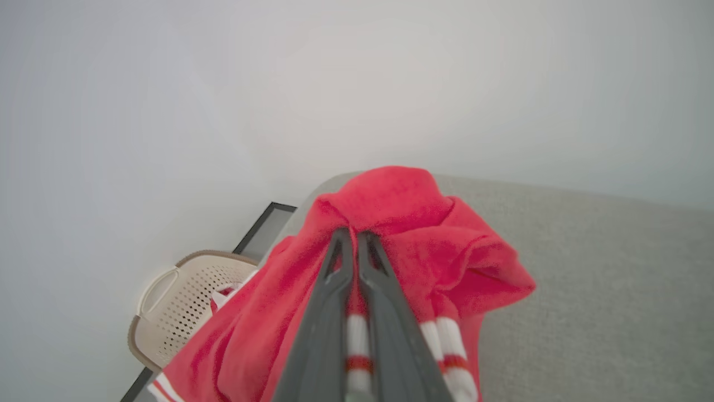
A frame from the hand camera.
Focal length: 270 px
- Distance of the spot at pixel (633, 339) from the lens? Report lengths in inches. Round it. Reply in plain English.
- The z-distance from the camera to the spot at pixel (633, 339) is 8 in.
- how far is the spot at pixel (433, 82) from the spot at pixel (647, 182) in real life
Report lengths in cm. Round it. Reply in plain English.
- A string stretched from the spot at pixel (647, 182) to the spot at pixel (433, 82) would measure 31 cm.
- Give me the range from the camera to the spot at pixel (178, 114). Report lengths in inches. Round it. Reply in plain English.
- Relative to the camera, the spot at pixel (178, 114) sits at a depth of 22 in.
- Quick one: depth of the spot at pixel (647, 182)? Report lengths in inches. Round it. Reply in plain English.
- Along the camera's viewing axis, the spot at pixel (647, 182) is 13 in out.
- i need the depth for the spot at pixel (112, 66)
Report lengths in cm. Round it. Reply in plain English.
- In this image, the depth of the spot at pixel (112, 66) is roughly 45 cm.
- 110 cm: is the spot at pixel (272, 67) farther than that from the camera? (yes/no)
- No
